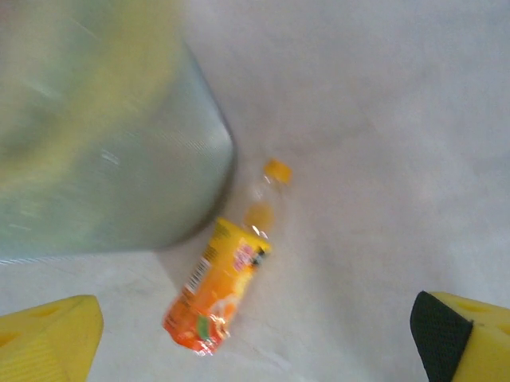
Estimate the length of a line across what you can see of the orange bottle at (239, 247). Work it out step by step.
Physical span: about 20.2 cm
Edges: (185, 345), (285, 165)
Span in the image = sqrt((285 - 185)^2 + (345 - 165)^2) = 206 px
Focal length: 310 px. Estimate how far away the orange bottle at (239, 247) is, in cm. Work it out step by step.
Distance = focal length * physical span / span in the image = 310 * 20.2 / 206 = 30.4 cm
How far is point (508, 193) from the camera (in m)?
0.318
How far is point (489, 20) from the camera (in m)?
0.358
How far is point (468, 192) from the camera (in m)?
0.325
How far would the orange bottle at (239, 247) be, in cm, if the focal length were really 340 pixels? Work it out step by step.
Distance = focal length * physical span / span in the image = 340 * 20.2 / 206 = 33.3 cm
